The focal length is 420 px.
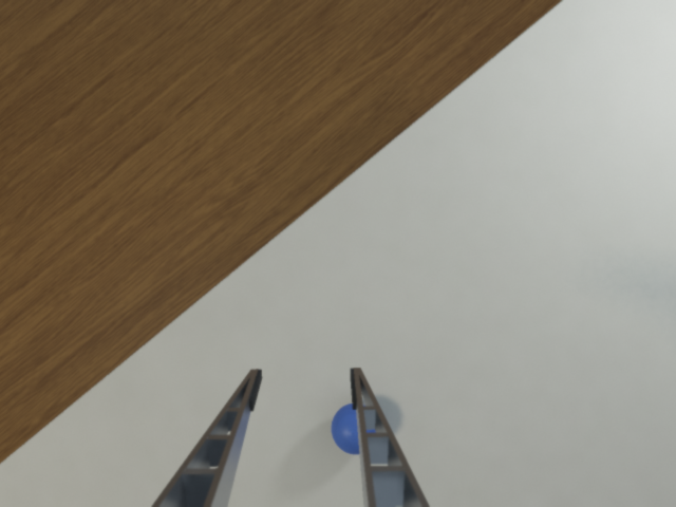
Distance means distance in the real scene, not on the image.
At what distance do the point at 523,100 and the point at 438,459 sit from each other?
1.190 ft

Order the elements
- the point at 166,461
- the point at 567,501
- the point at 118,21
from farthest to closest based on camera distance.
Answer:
the point at 118,21, the point at 166,461, the point at 567,501

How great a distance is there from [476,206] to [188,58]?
1.108m

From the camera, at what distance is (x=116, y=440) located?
419 mm

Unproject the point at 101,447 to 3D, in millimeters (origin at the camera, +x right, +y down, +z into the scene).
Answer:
(-239, 196, 419)

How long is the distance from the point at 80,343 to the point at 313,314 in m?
0.969

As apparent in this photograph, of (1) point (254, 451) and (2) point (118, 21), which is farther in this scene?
(2) point (118, 21)

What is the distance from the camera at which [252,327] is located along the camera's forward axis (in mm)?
421

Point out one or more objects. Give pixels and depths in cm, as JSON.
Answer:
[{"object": "ball", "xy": [346, 430], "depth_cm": 35.5}]

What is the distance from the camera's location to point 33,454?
426 millimetres

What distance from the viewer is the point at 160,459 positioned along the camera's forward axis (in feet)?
1.347

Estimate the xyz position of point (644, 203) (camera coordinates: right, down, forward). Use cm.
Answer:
(29.3, -4.8, 39.8)

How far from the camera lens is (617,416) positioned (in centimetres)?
37.1

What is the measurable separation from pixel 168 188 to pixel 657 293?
1.100 meters

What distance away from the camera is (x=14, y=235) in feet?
3.865

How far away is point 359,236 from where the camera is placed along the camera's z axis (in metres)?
0.424

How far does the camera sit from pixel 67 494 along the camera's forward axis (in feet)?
1.363

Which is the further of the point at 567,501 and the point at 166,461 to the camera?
the point at 166,461
